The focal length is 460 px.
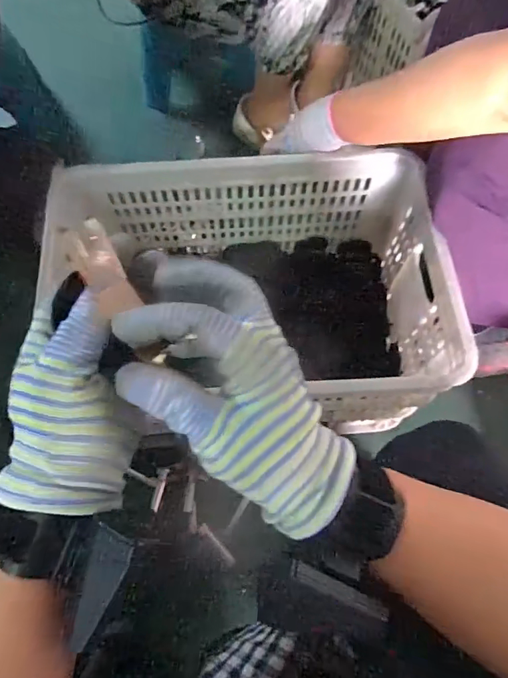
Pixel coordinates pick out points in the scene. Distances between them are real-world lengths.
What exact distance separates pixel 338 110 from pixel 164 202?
29.0cm

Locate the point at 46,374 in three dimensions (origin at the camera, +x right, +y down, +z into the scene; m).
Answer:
(-0.105, 0.018, 0.233)

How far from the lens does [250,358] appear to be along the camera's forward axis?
0.758 ft

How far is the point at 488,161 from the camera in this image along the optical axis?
0.503 metres

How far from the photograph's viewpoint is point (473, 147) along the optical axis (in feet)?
1.659

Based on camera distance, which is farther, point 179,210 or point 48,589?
point 179,210

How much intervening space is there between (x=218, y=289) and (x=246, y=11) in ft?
2.448

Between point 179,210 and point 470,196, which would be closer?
point 470,196

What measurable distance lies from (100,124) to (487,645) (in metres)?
1.250

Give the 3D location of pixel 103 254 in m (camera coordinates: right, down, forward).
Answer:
(-0.081, -0.046, 0.248)

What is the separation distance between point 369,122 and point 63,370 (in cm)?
51.7

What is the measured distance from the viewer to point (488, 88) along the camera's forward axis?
18.54 inches

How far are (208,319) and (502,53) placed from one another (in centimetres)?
44.2

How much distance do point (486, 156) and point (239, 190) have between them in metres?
0.345

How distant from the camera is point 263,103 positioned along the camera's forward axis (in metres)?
0.974

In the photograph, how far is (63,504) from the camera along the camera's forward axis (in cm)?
23.6

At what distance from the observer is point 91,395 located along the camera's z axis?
23.8 cm

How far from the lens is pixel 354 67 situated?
1.019 metres

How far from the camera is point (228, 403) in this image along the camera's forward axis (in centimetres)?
23.1

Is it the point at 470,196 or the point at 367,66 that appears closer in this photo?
the point at 470,196

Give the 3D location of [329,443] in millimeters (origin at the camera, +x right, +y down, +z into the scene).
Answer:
(40, 56, 244)

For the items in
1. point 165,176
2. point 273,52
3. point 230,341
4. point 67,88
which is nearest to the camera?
point 230,341

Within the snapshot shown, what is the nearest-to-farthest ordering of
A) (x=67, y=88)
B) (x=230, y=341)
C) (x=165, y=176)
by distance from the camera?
(x=230, y=341) < (x=165, y=176) < (x=67, y=88)
